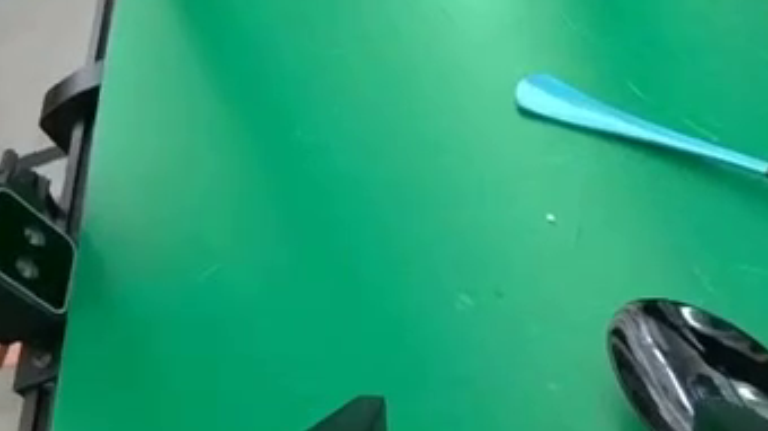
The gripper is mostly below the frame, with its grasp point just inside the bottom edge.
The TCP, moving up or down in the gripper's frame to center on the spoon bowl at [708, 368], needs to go 28 mm down.
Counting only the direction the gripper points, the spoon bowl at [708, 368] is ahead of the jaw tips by 75 mm.
